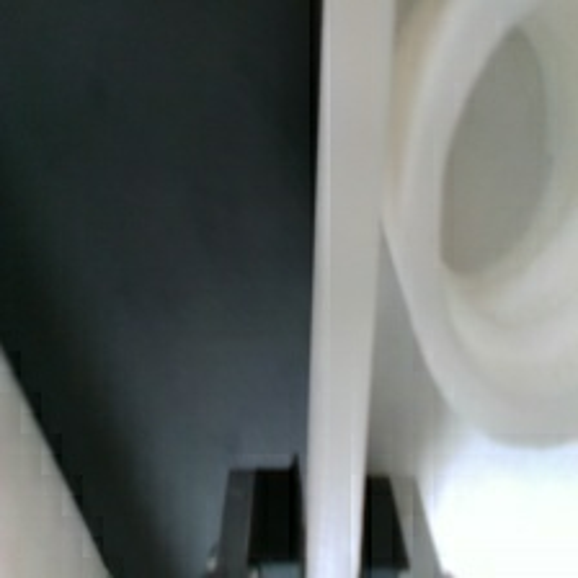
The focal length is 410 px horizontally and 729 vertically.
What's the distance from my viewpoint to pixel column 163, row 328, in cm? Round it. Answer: 11 cm
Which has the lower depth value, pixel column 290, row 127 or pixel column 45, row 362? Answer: pixel column 290, row 127
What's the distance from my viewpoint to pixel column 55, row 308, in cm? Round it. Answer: 11 cm
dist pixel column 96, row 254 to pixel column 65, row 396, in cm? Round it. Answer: 3 cm
